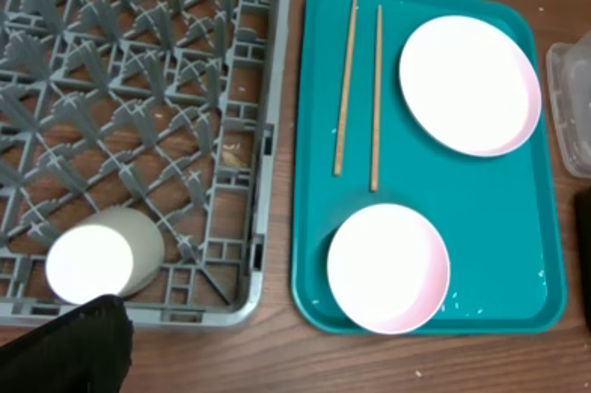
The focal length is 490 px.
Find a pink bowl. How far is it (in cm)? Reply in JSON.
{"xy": [386, 253], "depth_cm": 48.3}
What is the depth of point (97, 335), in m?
0.084
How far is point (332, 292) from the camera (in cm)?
48.0
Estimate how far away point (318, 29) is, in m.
0.578
